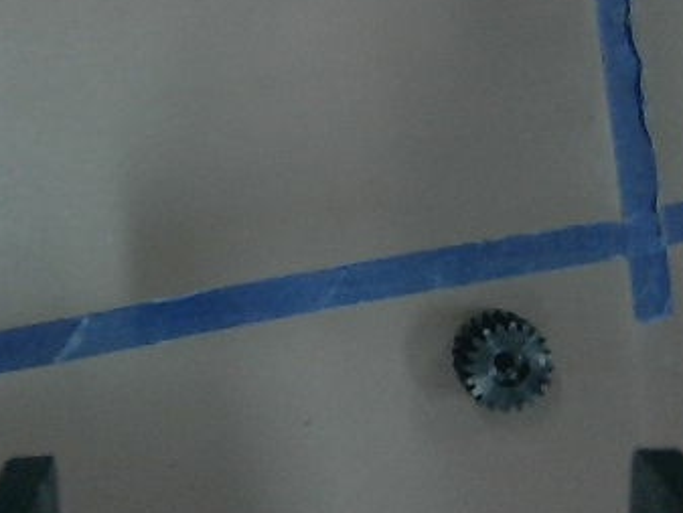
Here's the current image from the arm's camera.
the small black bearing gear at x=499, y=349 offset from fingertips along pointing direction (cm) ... 6
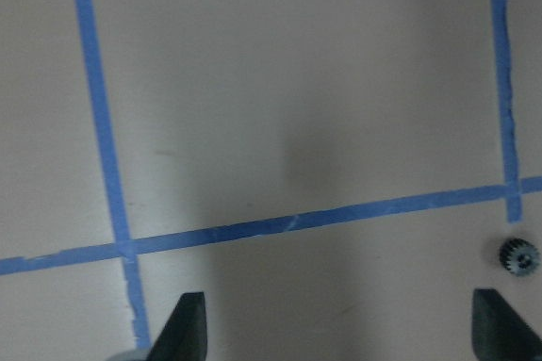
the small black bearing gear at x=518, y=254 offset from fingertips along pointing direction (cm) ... 11
